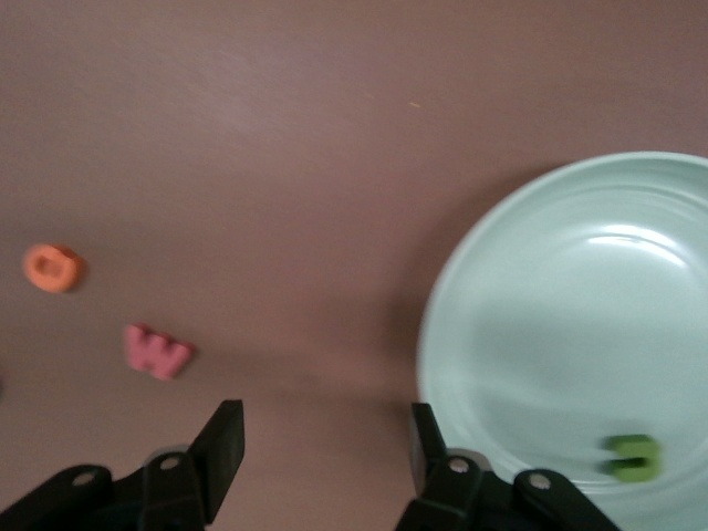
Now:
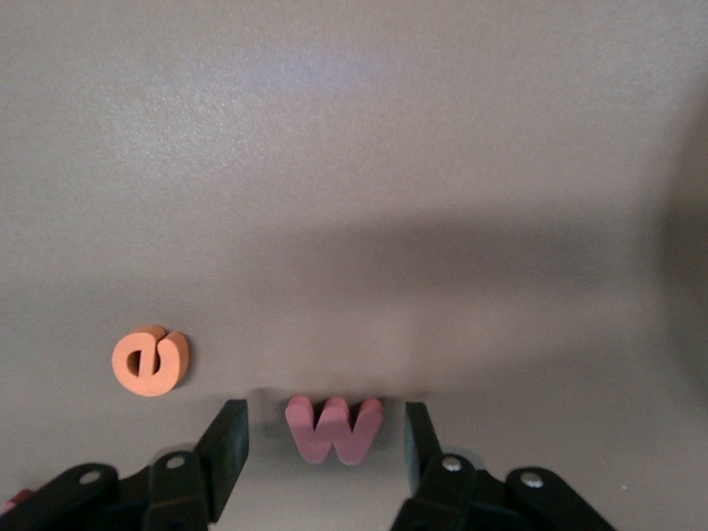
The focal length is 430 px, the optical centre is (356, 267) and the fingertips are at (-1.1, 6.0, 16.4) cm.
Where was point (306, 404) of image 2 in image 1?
[140, 327]
